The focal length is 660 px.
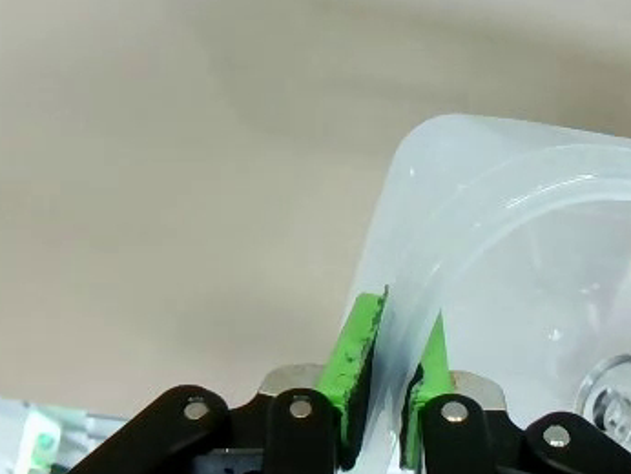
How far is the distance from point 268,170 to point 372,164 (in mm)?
58

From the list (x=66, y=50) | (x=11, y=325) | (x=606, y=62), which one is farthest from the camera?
(x=11, y=325)

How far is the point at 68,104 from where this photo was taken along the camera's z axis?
32.8 cm

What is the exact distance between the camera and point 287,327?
1.340 ft

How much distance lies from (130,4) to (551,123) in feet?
0.796

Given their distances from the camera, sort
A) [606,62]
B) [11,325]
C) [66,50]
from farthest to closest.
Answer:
[11,325], [606,62], [66,50]

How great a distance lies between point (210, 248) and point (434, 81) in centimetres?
15.7

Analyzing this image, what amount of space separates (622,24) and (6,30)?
341mm

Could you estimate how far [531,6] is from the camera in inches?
12.95

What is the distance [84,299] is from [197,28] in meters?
0.177

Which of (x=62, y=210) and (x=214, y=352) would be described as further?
(x=214, y=352)

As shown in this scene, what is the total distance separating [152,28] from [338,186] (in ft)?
0.436

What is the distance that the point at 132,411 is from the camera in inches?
16.91

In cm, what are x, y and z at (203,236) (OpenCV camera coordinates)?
(-6.4, 0.0, 37.3)

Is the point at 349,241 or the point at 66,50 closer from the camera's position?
the point at 66,50

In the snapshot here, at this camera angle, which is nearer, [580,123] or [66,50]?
[66,50]

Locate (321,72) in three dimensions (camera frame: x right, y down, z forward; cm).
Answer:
(0.3, -8.5, 33.6)

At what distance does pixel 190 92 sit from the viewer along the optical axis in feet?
1.093

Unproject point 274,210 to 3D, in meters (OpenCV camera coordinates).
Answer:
(-0.023, -0.015, 0.370)

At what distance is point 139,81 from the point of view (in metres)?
0.327

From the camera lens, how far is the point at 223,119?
34.2cm

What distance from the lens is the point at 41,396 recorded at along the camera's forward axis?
0.417m

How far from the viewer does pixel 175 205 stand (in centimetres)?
36.2
